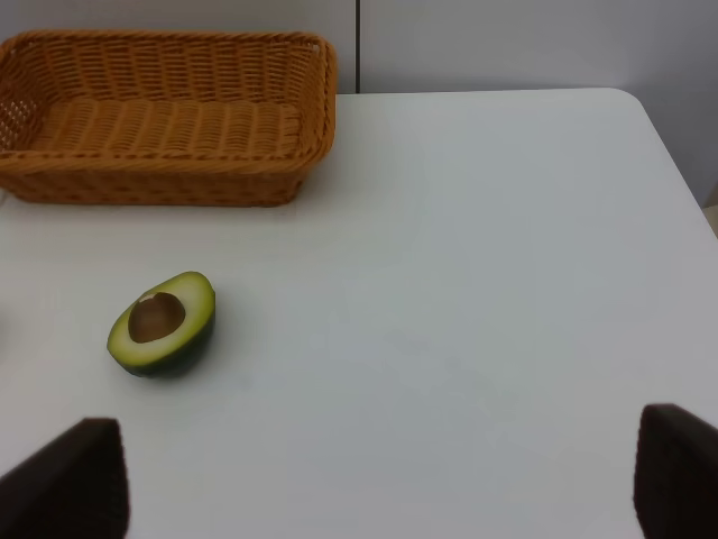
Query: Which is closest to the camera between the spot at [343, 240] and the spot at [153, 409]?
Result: spot at [153, 409]
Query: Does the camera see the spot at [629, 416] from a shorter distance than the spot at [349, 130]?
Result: Yes
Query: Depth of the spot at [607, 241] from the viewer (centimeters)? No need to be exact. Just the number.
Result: 55
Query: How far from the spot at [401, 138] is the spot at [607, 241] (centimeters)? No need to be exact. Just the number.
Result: 21
